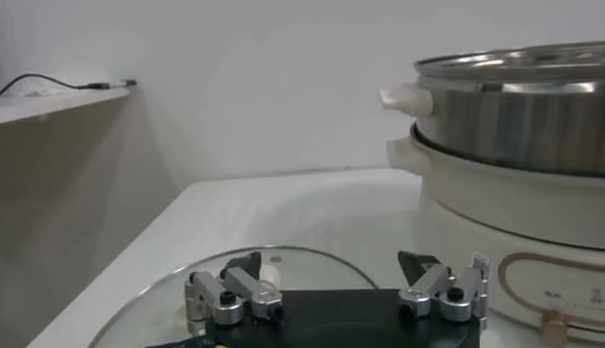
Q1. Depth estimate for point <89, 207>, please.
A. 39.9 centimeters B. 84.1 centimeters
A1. B

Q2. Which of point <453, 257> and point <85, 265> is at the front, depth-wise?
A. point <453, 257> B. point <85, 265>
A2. A

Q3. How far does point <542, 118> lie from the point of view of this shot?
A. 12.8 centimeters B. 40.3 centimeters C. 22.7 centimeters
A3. C

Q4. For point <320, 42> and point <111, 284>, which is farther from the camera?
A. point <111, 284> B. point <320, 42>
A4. B

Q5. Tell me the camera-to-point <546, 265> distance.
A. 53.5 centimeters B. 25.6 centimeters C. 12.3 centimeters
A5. B

